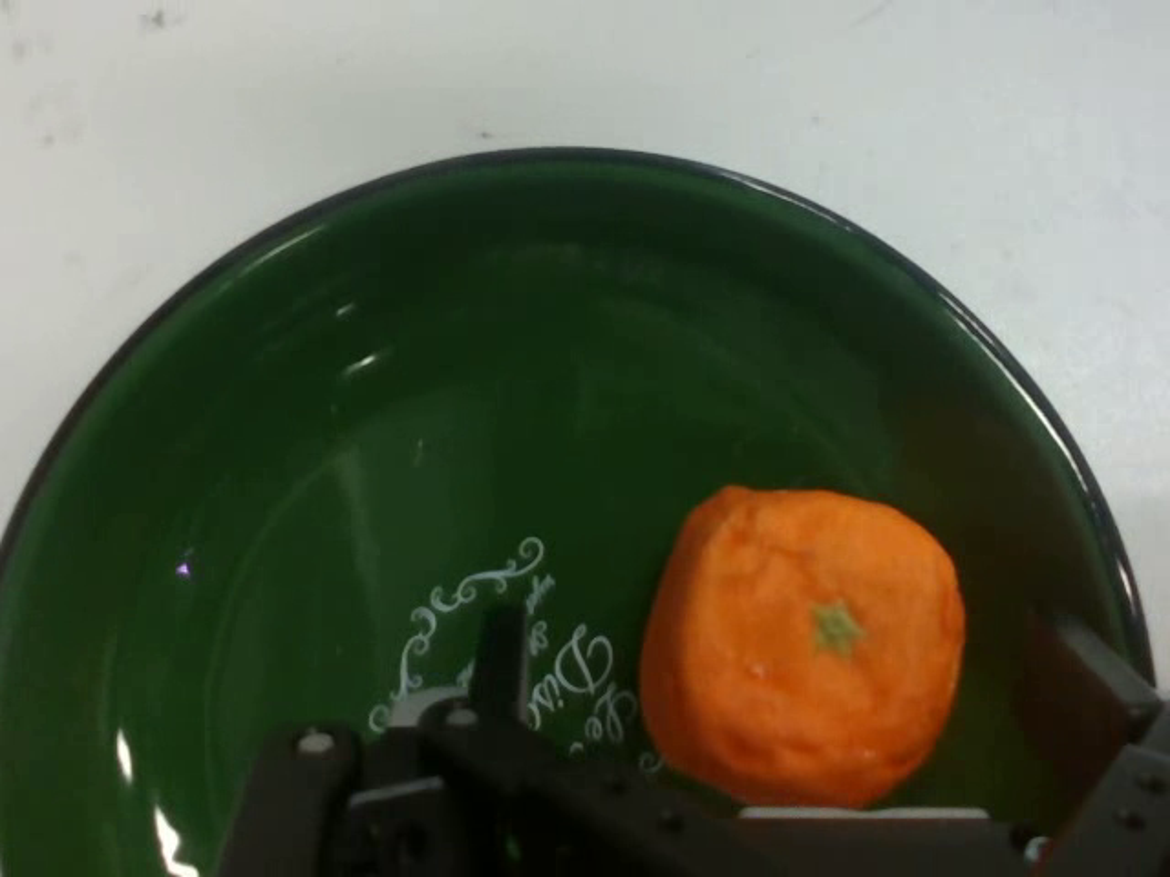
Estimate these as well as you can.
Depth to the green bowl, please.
0.250 metres.
